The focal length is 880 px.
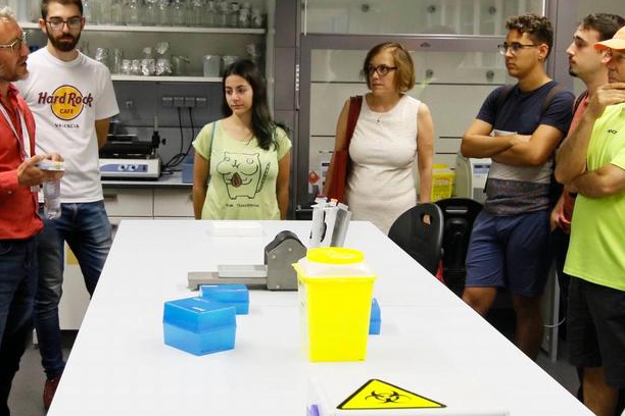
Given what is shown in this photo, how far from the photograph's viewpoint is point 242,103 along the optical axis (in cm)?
363

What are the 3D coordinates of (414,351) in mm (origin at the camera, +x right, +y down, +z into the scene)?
(218, 310, 1927)

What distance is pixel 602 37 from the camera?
3345 millimetres

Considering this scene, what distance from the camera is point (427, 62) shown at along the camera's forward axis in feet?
16.1

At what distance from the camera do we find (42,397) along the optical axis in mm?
3744

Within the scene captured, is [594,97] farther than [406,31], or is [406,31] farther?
[406,31]

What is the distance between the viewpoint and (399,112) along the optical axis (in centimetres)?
382

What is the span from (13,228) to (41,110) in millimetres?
953

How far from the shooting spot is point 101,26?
4860 millimetres

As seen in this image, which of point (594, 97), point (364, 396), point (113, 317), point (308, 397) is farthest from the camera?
point (594, 97)

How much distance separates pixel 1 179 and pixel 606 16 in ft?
7.44

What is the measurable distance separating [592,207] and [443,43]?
1983 millimetres

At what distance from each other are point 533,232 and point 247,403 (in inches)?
84.6

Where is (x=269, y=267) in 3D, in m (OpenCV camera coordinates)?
(-0.12, 0.16, 2.40)

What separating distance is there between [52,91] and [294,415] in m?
2.34

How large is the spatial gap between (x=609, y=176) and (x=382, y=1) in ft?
7.54

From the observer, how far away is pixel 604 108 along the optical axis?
2.89m

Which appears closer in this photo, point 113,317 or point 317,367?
point 317,367

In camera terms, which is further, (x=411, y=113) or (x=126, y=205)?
(x=126, y=205)

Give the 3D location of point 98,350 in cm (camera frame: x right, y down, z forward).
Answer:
(-45, 30, 185)

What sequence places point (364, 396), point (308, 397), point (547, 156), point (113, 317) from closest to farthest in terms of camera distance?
1. point (364, 396)
2. point (308, 397)
3. point (113, 317)
4. point (547, 156)

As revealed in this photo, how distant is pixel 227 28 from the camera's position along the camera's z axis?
5053 mm

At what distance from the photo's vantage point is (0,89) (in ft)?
8.85
